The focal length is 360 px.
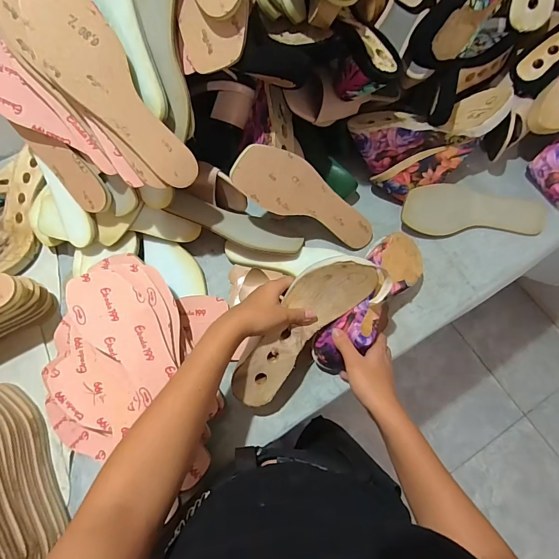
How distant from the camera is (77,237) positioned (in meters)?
0.534

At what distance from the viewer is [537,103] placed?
56.1cm

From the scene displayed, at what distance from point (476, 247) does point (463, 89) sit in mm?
259

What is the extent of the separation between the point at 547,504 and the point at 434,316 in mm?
1067

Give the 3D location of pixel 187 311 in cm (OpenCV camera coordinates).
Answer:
(-14.1, 4.9, 54.8)

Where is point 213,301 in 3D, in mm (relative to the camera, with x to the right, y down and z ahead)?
(-103, 35, 556)

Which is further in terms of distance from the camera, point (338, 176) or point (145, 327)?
point (338, 176)

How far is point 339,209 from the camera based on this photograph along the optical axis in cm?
55.5

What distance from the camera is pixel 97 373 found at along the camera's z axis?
0.462 metres

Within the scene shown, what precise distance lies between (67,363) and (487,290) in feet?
2.047

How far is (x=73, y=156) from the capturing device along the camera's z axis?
478 mm

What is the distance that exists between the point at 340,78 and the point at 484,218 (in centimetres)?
33.3

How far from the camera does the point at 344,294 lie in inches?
18.49

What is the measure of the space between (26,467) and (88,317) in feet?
0.668

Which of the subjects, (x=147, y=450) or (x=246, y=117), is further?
(x=246, y=117)

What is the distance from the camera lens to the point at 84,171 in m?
0.487

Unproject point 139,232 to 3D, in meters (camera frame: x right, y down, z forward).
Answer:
(-0.218, -0.074, 0.555)

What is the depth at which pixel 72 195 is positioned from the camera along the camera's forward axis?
0.504m

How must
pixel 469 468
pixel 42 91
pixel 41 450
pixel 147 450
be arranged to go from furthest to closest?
1. pixel 469 468
2. pixel 41 450
3. pixel 42 91
4. pixel 147 450

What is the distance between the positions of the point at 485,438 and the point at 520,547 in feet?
1.006

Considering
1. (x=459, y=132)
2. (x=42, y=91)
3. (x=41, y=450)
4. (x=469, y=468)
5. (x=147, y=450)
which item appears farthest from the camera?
(x=469, y=468)

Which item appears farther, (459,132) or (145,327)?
(459,132)

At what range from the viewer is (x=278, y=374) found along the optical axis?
1.527 feet
